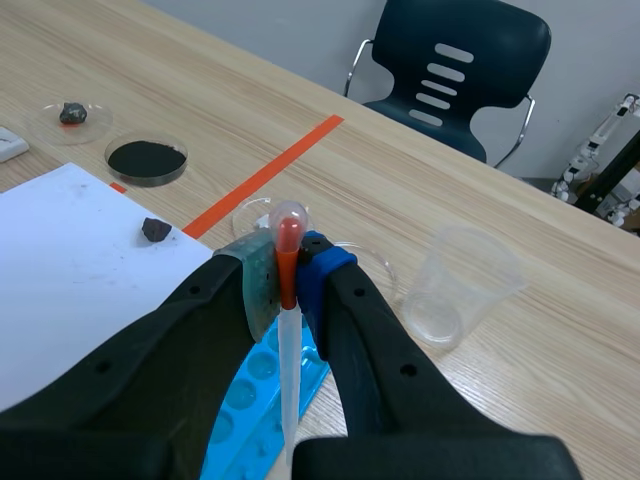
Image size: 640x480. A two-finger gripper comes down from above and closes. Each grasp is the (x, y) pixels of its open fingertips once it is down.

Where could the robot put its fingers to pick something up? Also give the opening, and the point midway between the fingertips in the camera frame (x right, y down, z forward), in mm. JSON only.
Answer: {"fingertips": [[52, 127], [89, 109]], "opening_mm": 53, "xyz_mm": [-312, -147, 474]}

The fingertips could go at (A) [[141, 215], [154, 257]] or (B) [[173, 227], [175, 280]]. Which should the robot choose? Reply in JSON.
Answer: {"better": "A", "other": "slips"}

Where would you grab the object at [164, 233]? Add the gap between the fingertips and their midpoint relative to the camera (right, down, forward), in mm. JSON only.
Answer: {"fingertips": [[131, 238], [182, 230]], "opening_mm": 48, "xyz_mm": [-167, -3, 386]}

